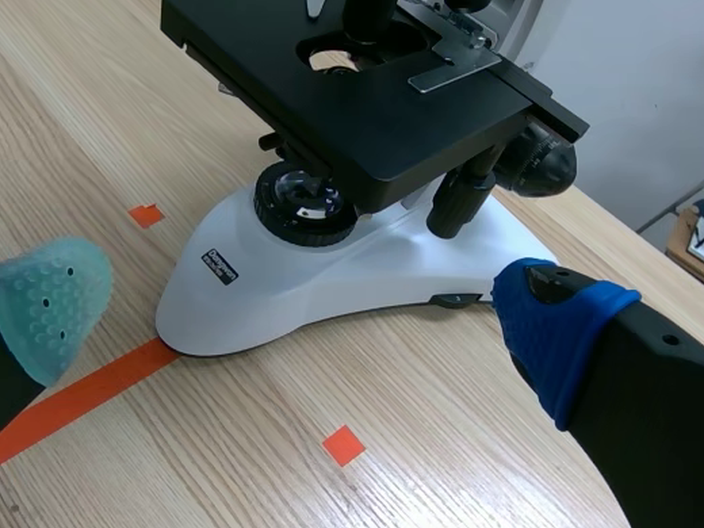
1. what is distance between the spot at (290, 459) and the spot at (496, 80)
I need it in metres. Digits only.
0.234
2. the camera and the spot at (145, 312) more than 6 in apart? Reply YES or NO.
YES
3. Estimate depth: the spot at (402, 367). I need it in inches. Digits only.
14.5
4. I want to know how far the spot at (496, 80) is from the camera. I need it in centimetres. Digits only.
26.0
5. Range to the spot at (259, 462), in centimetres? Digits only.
30.0
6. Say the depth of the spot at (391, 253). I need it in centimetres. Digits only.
34.5
